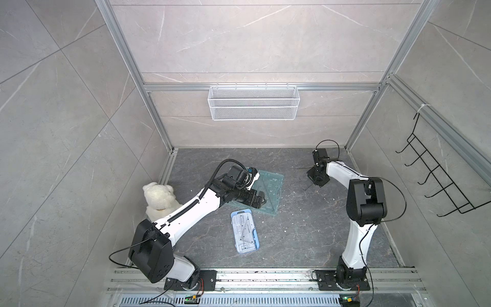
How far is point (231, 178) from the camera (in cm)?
63.3
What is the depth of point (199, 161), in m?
1.159
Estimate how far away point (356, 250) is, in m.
0.608
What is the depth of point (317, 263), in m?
0.799
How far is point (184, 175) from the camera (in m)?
1.096
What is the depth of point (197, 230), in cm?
88.9
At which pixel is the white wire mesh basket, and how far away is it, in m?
(274, 105), 0.900 m
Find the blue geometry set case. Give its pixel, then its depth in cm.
(246, 238), 84.9 cm
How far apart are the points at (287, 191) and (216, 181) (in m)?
0.533
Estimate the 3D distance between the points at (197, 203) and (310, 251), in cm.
59.2
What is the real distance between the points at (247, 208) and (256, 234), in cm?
14.1
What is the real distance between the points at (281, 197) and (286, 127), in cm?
43.3
